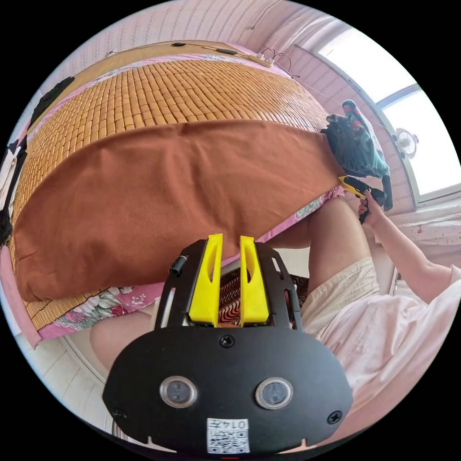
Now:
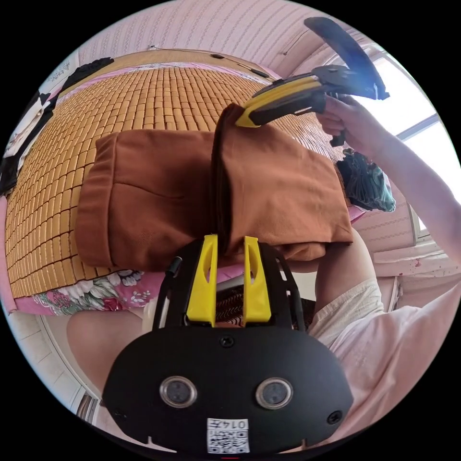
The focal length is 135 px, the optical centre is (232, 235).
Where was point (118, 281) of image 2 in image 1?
[117, 291]
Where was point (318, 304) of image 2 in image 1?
[312, 282]
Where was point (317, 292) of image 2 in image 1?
[311, 269]
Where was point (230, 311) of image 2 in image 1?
[230, 295]
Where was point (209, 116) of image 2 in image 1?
[170, 113]
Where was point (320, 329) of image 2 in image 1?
[315, 309]
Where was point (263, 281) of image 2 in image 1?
moved
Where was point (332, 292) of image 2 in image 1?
[326, 271]
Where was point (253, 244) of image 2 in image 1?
moved
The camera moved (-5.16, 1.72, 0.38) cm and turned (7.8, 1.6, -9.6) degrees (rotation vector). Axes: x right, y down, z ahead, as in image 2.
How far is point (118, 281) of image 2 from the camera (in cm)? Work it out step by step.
Match in image 1: (117, 291)
Lens distortion: too large to triangulate
Estimated depth ≈ 15.1 cm
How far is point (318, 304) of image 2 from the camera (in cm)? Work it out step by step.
Match in image 1: (312, 282)
Lens distortion: too large to triangulate
Estimated depth ≈ 28.5 cm
